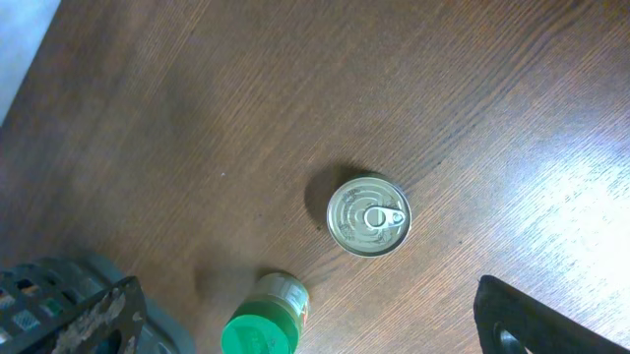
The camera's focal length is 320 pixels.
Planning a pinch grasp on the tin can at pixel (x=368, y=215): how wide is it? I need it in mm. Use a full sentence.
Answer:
A grasp on the tin can at pixel (x=368, y=215) requires a jaw opening of about 75 millimeters.
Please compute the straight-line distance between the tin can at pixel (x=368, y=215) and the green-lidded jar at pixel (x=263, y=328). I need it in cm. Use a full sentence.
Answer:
From the tin can at pixel (x=368, y=215) to the green-lidded jar at pixel (x=263, y=328) it is 13.5 centimeters.
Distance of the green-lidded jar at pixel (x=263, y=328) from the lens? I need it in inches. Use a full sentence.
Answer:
Looking through the camera, the green-lidded jar at pixel (x=263, y=328) is about 10.8 inches away.
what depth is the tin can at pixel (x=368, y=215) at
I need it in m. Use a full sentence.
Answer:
In this image, the depth of the tin can at pixel (x=368, y=215) is roughly 0.291 meters.
